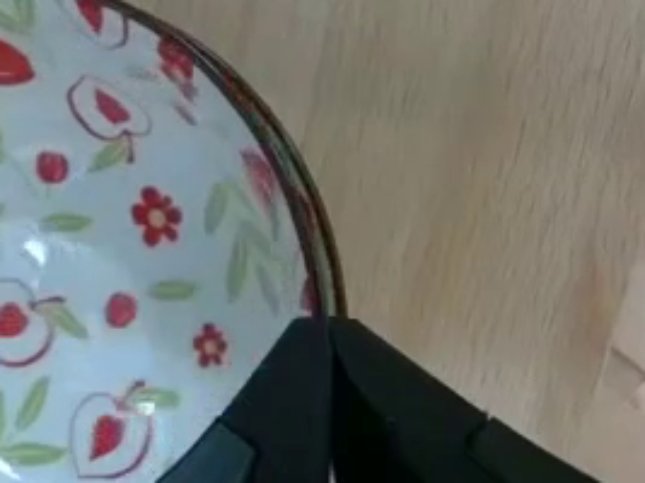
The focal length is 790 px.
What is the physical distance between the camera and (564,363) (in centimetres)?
16.7

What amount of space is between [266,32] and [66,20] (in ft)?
0.197

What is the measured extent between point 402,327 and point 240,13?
0.081 m

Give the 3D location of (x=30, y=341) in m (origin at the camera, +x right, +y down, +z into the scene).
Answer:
(-0.063, 0.021, 0.165)

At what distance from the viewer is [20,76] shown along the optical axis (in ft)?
0.461

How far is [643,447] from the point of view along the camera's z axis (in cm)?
30.3

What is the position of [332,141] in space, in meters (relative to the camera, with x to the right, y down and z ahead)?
(0.002, -0.023, 0.178)

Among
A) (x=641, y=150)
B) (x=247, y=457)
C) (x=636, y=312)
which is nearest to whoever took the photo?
(x=247, y=457)

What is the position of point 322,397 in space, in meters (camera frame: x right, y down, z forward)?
(0.000, 0.016, 0.080)

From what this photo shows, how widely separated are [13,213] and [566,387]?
12.0 centimetres

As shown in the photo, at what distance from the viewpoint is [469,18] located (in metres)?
0.167

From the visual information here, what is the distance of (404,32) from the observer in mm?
171

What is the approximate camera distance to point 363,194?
0.177 meters

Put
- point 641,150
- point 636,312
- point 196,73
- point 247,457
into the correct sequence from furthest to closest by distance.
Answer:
point 636,312 > point 641,150 > point 196,73 > point 247,457

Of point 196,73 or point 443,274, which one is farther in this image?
point 443,274

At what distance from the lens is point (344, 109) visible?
0.177 m

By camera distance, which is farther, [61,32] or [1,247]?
[1,247]

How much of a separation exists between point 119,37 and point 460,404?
0.277ft

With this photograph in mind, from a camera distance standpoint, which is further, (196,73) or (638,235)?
(638,235)

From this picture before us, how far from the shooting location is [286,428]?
7.3 centimetres

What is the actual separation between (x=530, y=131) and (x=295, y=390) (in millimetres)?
102

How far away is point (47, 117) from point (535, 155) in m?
0.098

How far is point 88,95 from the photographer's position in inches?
5.54
